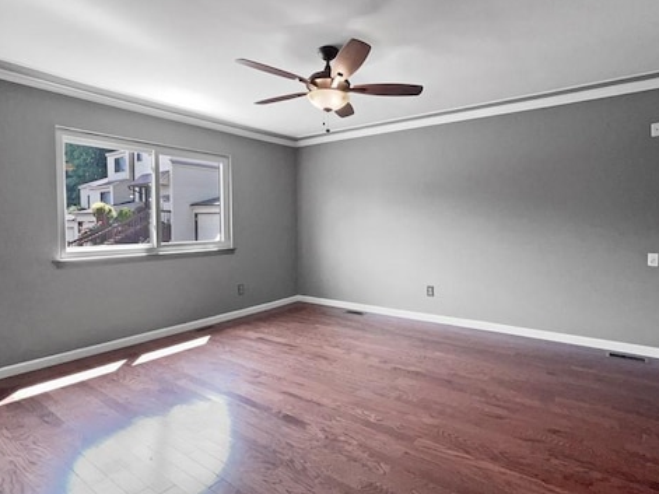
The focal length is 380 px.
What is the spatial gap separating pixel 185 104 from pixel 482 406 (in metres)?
3.91

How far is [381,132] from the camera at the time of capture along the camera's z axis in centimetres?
505

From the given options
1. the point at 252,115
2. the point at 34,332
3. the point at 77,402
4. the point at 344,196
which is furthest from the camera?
the point at 344,196

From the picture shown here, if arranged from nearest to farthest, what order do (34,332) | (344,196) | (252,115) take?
(34,332)
(252,115)
(344,196)

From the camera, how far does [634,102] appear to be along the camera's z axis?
343cm

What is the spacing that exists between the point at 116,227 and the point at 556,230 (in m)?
4.50

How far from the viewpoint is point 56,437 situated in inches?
87.2

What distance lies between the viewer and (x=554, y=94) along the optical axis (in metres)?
3.76

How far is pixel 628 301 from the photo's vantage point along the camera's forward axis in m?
3.42

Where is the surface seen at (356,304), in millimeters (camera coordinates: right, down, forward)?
(385, 827, 5342)

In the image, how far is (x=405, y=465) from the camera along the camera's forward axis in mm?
1870

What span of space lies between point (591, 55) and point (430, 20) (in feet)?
4.71

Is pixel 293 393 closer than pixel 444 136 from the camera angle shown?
Yes

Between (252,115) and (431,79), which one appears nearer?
(431,79)

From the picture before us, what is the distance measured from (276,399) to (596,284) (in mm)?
3189

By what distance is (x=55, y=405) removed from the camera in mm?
2627

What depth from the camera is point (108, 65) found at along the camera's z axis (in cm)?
311

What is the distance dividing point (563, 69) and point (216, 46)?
2.73 meters

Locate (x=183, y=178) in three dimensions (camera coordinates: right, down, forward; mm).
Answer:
(-1748, -810, 4738)

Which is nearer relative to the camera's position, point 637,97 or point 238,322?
point 637,97

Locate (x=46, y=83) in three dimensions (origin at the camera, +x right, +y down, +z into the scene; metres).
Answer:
(-2.37, -1.36, 3.40)

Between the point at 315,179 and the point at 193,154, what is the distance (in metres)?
1.79

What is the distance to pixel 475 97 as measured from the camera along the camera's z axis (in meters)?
3.89
